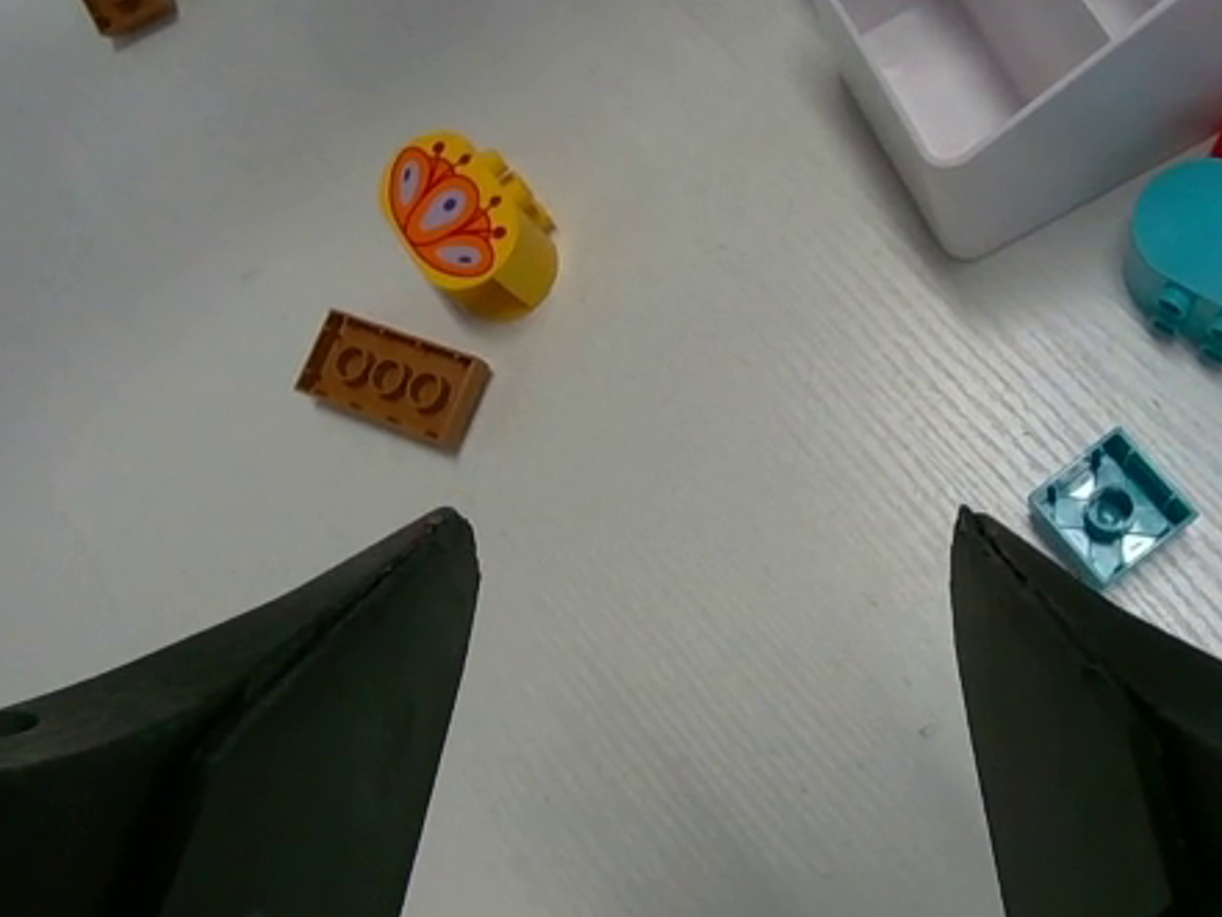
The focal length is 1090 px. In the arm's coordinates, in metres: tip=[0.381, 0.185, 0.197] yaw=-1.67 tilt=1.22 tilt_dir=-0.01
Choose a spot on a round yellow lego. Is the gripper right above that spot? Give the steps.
Round yellow lego: at (464, 214)
Going straight down, the gripper lands at: (876, 665)
Error right in the image: about -0.127 m
Error up in the image: about 0.143 m
Image right, in the arm's axes = (cos(yaw), sin(yaw)) = (cos(-1.67), sin(-1.67)) = (-0.099, -0.995)
Image up, in the arm's axes = (-sin(yaw), cos(yaw)) = (0.995, -0.099)
Move = error right * image right + error up * image up = -0.127 * (-0.099, -0.995) + 0.143 * (0.995, -0.099) = (0.155, 0.112) m
Goal = tip + move = (0.381, 0.185) + (0.155, 0.112) = (0.536, 0.297) m
Distance to move = sqrt(0.155^2 + 0.112^2) = 0.191 m
Lined up (within 0.02 m)? 0.191 >= 0.02, so no
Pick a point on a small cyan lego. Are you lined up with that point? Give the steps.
Small cyan lego: at (1109, 511)
Going straight down, the gripper lands at: (876, 665)
Error right in the image: about 0.067 m
Error up in the image: about 0.039 m
Image right, in the arm's axes = (cos(yaw), sin(yaw)) = (cos(-1.67), sin(-1.67)) = (-0.099, -0.995)
Image up, in the arm's axes = (-sin(yaw), cos(yaw)) = (0.995, -0.099)
Move = error right * image right + error up * image up = 0.067 * (-0.099, -0.995) + 0.039 * (0.995, -0.099) = (0.032, -0.071) m
Goal = tip + move = (0.381, 0.185) + (0.032, -0.071) = (0.413, 0.114) m
Distance to move = sqrt(0.032^2 + (-0.071)^2) = 0.078 m
Lined up (within 0.02 m)? 0.078 >= 0.02, so no
